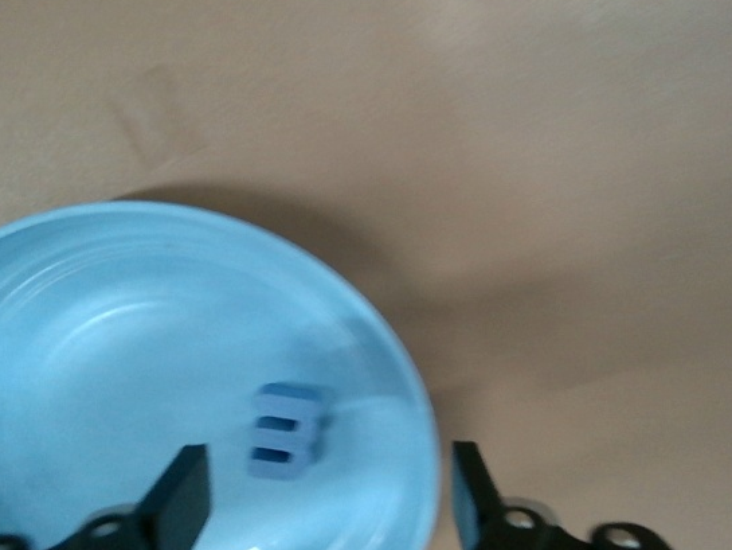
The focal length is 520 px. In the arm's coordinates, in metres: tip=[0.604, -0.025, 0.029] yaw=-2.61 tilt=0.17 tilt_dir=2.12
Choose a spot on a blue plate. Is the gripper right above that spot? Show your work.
Blue plate: pixel (108, 336)
Going straight down, the gripper lands at: (336, 407)
Error right in the picture ≈ -0.082 m
Error up in the picture ≈ 0.030 m
Picture right, in the arm's axes = (cos(yaw), sin(yaw)) = (cos(-2.61), sin(-2.61)) = (-0.862, -0.507)
Picture up, in the arm's axes = (-sin(yaw), cos(yaw)) = (0.507, -0.862)
Move = error right * picture right + error up * picture up = -0.082 * (-0.862, -0.507) + 0.030 * (0.507, -0.862) = (0.086, 0.016) m
Goal = tip + move = (0.604, -0.025) + (0.086, 0.016) = (0.690, -0.009) m
Distance to move = sqrt(0.086^2 + 0.016^2) = 0.087 m
Lined up (within 0.02 m)? 0.087 >= 0.02, so no
